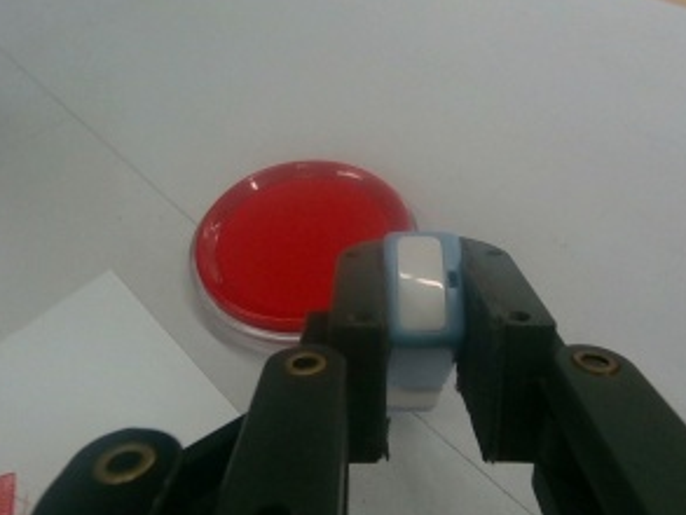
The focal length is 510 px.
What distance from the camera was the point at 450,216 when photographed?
200 millimetres

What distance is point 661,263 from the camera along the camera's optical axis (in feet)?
0.582

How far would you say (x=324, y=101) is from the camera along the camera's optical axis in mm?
253

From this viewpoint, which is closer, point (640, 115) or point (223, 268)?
point (223, 268)

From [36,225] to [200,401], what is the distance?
112mm

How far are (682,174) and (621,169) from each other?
0.025 meters

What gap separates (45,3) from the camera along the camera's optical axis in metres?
0.337

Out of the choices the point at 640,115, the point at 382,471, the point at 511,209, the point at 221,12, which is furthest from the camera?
the point at 221,12

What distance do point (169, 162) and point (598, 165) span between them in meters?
0.188

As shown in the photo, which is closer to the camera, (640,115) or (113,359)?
(113,359)

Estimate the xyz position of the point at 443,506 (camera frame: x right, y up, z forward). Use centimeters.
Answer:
(2.7, -6.7, 13.5)

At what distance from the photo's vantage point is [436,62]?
26.9 cm

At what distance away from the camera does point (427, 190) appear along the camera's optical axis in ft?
0.687

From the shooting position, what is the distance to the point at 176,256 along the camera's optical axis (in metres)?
0.197

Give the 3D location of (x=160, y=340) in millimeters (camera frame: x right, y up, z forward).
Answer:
(-61, -28, 175)

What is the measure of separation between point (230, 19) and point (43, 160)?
0.460 ft

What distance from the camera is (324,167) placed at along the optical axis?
0.652 feet
